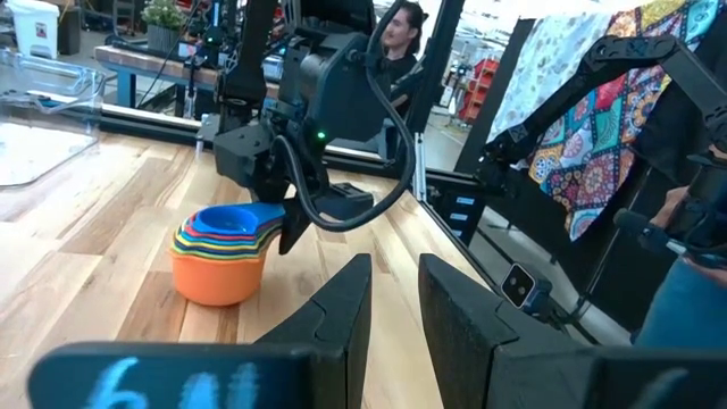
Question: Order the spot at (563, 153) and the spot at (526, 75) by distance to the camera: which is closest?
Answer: The spot at (563, 153) is nearer the lens.

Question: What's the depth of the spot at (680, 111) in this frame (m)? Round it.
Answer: Its depth is about 1.9m.

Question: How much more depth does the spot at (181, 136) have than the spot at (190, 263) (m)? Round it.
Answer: Something like 0.4m.

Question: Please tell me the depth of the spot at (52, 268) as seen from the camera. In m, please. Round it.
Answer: Depth: 0.3m.

